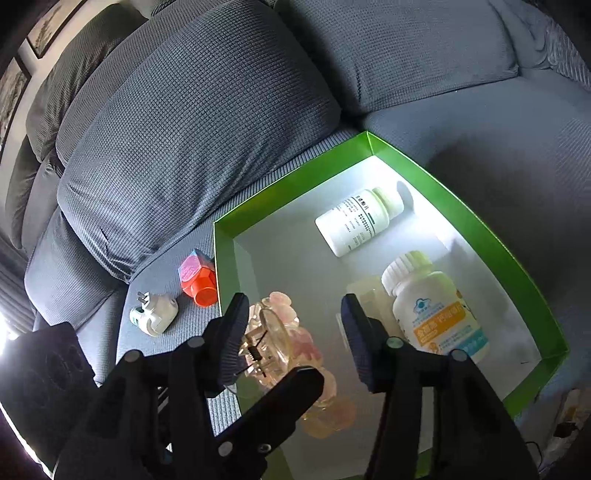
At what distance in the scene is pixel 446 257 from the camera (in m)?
0.17

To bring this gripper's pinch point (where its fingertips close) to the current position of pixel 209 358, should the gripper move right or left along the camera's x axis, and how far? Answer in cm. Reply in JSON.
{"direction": "left", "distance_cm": 3.3}

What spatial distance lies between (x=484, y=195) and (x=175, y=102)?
17.93 inches

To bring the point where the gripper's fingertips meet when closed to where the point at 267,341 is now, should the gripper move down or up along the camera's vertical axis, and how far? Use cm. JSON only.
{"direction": "down", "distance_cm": 2.0}

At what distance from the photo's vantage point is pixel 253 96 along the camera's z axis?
0.29 meters

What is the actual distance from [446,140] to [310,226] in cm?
25.3

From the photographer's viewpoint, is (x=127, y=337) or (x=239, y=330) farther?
(x=127, y=337)

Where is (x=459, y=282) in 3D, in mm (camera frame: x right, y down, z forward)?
(137, 34, 153)

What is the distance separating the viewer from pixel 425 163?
26.3 cm

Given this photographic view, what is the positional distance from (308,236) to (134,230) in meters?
0.38

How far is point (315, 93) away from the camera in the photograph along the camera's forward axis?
0.33 m

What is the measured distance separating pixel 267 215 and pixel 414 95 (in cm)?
39.6

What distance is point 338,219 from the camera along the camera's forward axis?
201 mm

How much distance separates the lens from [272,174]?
1.286 feet

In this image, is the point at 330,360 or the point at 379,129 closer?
the point at 330,360

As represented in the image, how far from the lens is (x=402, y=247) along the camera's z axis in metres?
0.20

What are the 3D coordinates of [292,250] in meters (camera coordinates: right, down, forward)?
(-0.005, 0.010, 0.259)

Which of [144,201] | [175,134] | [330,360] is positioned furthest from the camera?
[144,201]

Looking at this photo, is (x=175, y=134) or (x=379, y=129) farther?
(x=379, y=129)

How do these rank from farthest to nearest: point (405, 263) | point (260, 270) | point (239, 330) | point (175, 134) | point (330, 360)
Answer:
point (175, 134) > point (260, 270) > point (330, 360) > point (405, 263) > point (239, 330)

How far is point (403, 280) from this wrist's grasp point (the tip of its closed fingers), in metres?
0.08

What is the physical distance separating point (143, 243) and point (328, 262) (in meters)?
0.41

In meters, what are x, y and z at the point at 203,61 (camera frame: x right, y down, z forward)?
(-0.144, -0.278, 0.246)

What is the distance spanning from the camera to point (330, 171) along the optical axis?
0.791 feet

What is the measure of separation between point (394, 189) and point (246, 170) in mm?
255

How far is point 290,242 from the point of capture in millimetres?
266

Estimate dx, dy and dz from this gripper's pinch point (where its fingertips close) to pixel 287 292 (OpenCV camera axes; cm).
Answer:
(-1.1, 1.6, 10.3)
